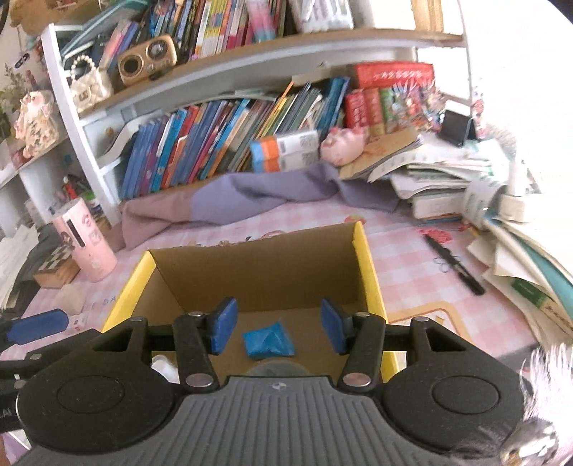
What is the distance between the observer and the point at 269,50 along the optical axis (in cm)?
43.8

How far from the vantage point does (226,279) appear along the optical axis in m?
0.303

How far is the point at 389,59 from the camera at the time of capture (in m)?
0.619

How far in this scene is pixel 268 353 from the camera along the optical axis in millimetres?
269

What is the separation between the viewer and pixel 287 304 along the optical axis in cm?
32.4

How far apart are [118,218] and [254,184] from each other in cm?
39.7

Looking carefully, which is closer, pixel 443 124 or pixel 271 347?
pixel 271 347

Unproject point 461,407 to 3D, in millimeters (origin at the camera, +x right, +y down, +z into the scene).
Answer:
(41, 38, 40)

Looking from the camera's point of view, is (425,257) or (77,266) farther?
(77,266)

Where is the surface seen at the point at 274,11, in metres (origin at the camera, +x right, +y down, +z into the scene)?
(-0.008, -0.474, 0.407)

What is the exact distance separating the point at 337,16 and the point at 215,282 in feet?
1.629

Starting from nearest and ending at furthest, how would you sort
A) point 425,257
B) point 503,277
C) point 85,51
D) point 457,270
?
1. point 503,277
2. point 457,270
3. point 425,257
4. point 85,51

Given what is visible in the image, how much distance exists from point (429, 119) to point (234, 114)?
445 mm

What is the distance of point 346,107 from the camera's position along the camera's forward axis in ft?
1.796

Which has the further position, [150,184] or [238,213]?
[150,184]

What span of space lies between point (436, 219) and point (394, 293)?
0.178 metres

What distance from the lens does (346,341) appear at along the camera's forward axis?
0.089 metres

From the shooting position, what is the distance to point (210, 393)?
51mm

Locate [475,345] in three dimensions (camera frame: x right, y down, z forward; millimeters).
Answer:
(219, 117, 219)

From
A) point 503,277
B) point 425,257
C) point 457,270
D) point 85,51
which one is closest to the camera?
point 503,277

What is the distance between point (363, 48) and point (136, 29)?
23.82 inches

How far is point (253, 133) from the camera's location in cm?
59.0

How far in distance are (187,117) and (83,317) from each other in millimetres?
493
